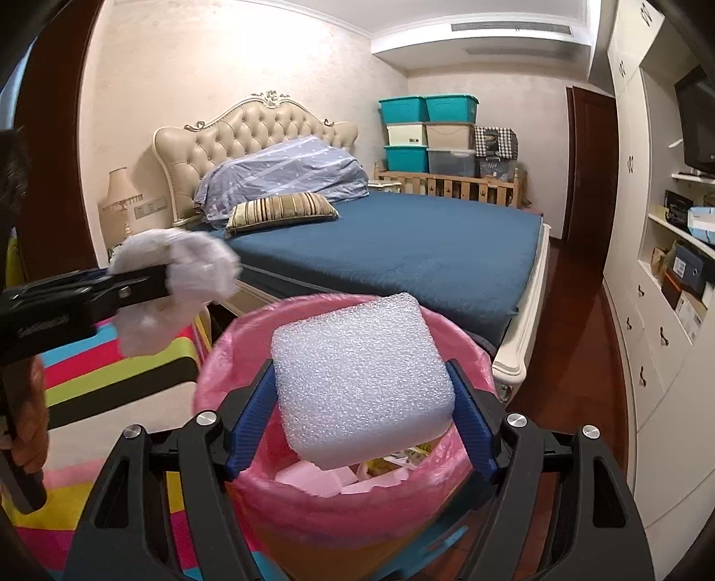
From the lens, the surface at [419, 473] is about 0.13 metres away.
From the lens, the surface at [379, 229] is about 1.14 metres away.
From the lens, the surface at [187, 129] is about 1.44 metres away.
From the lens, the surface at [135, 188] is about 1.30 metres away.
